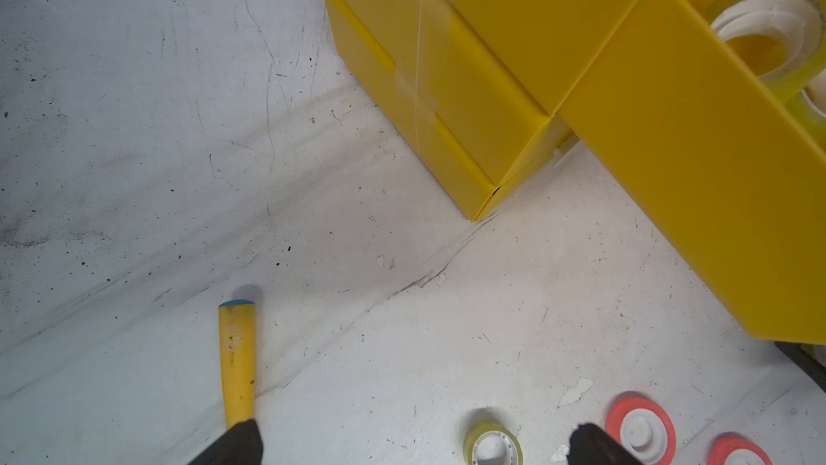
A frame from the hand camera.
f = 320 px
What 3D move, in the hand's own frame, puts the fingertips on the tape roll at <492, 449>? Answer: right: 0.058m; down: 0.157m; forward: 0.104m
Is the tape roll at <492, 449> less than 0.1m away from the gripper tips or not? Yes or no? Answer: no
